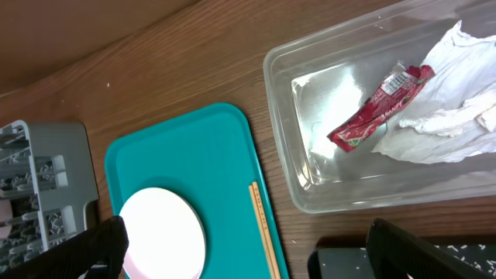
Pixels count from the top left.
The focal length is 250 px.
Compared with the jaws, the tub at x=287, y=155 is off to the right.
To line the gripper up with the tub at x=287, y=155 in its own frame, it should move 4.5cm to the right and 6.1cm down.
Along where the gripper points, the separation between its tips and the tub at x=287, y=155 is 17.4cm.
